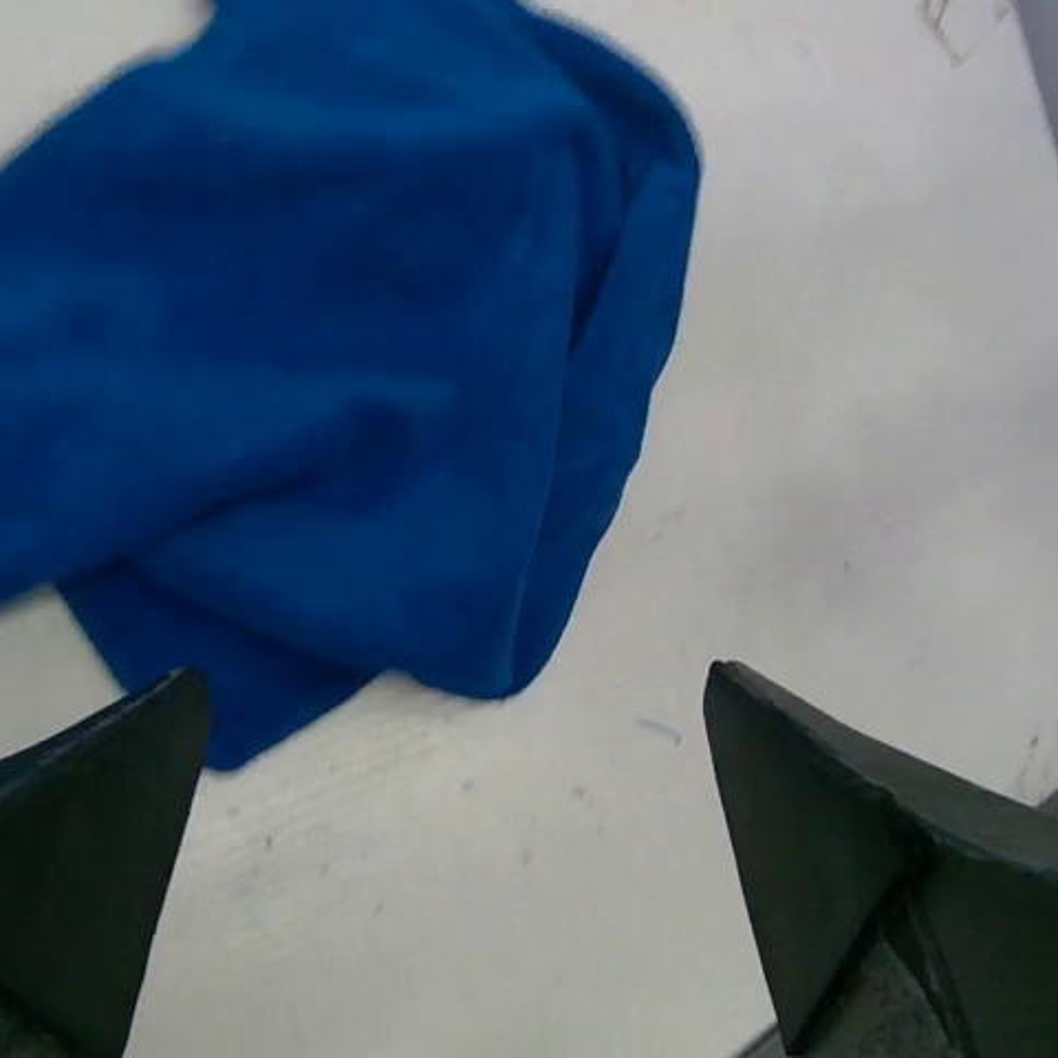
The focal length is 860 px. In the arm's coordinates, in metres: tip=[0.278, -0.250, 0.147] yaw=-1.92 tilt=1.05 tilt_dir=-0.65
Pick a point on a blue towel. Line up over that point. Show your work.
Blue towel: pixel (278, 364)
Where the gripper would land: (274, 665)
Gap right in the image ≈ -0.001 m
Gap up in the image ≈ 0.096 m
Image right, in the arm's axes = (cos(yaw), sin(yaw)) = (cos(-1.92), sin(-1.92)) = (-0.342, -0.940)
Image up, in the arm's axes = (-sin(yaw), cos(yaw)) = (0.940, -0.342)
Move = gap right × image right + gap up × image up = -0.001 × (-0.342, -0.940) + 0.096 × (0.940, -0.342) = (0.091, -0.032) m
New position = tip + move = (0.278, -0.250) + (0.091, -0.032) = (0.369, -0.282) m
Distance to move = √(0.091² + (-0.032)²) = 0.096 m
Lined up already (within 0.02 m)? 0.096 ≥ 0.02, so no
